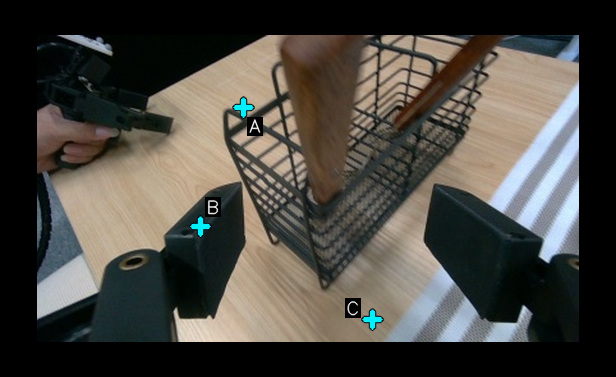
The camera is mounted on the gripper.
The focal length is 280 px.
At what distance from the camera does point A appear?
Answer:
421 mm
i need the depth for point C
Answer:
209 mm
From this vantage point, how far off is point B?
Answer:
72 mm
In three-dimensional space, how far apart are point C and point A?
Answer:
340 mm
